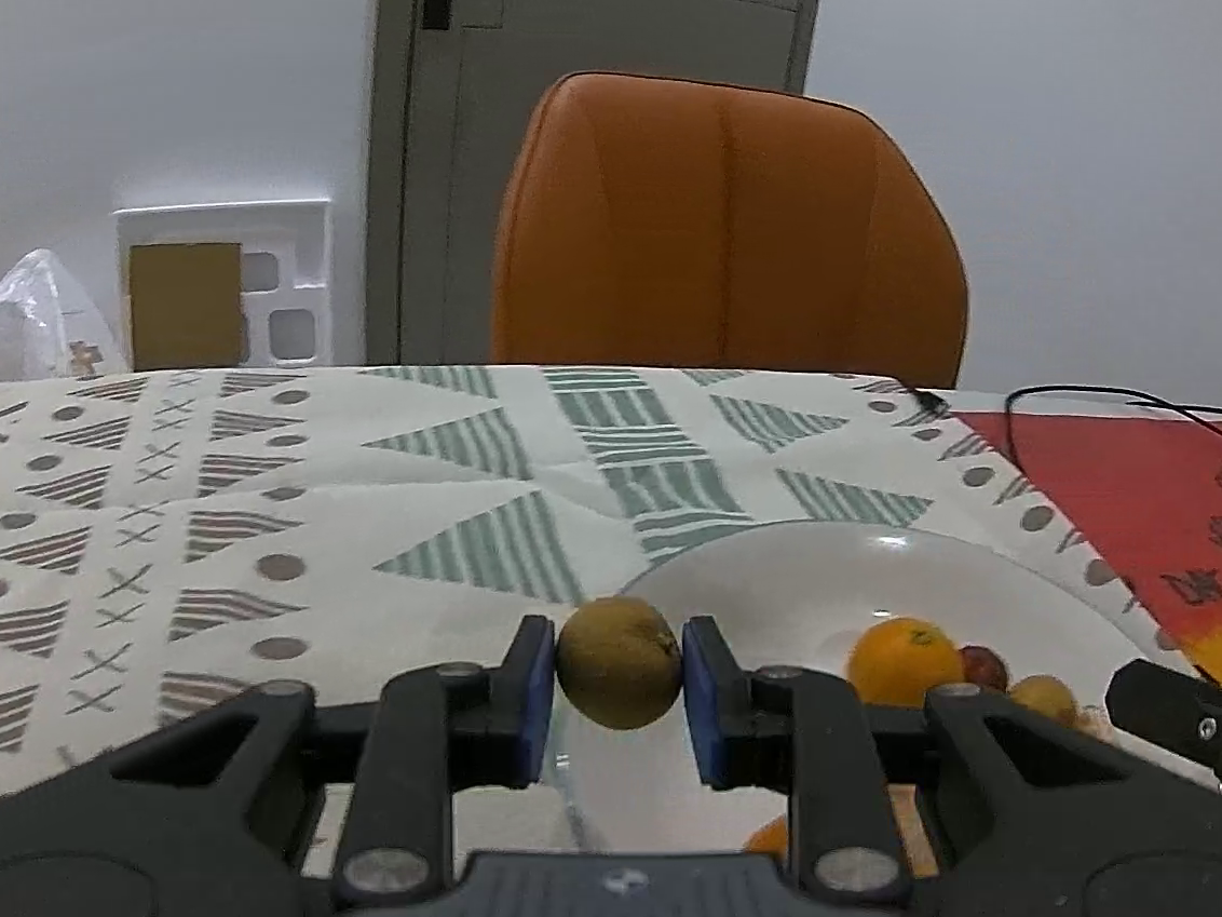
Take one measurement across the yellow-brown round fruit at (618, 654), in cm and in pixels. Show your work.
Physical span: about 2.3 cm
Edges: (618, 597), (618, 729)
Span in the image = 729 - 597 = 132 px
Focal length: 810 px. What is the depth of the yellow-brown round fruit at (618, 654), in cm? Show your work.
Depth = focal length * physical span / span in the image = 810 * 2.3 / 132 = 14.1 cm
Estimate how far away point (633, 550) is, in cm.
31.8
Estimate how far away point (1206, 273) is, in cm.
73.3
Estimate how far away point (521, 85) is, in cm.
147.5
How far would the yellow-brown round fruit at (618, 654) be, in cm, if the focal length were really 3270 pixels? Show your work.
Depth = focal length * physical span / span in the image = 3270 * 2.3 / 132 = 57.0 cm
